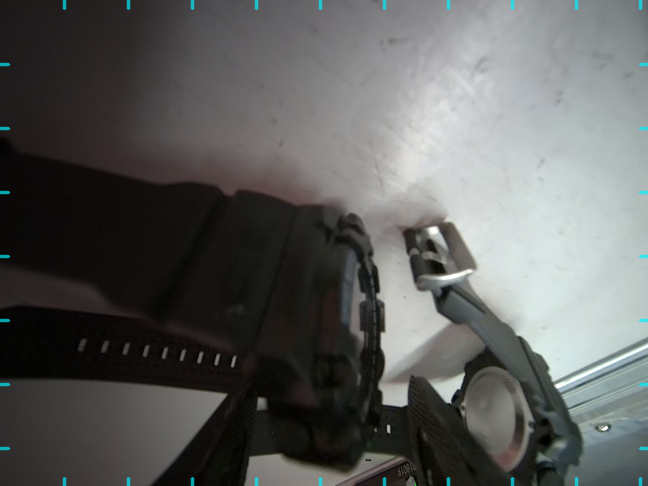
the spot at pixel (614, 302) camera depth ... 11.4 cm
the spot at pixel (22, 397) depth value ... 14.3 cm
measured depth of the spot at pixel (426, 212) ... 8.2 cm
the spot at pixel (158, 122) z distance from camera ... 6.4 cm
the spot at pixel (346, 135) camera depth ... 6.7 cm
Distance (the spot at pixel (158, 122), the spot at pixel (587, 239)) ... 13.4 cm
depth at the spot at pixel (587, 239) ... 9.1 cm
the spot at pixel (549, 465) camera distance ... 9.6 cm
